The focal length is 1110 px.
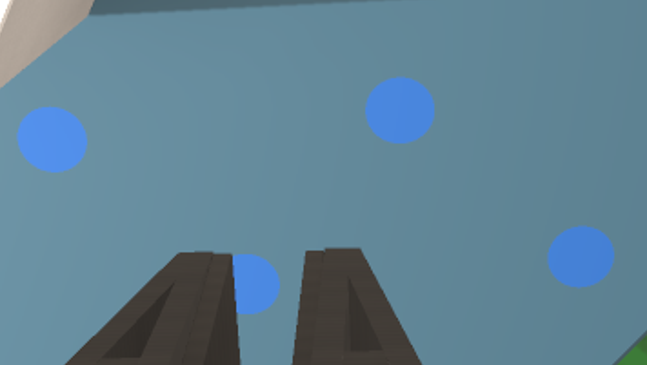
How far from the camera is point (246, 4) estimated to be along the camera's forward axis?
0.251 meters

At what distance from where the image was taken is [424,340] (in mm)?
278

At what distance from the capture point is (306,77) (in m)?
0.256

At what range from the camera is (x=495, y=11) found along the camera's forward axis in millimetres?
249

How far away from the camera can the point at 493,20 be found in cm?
24.9

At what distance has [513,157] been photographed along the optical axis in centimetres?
26.1
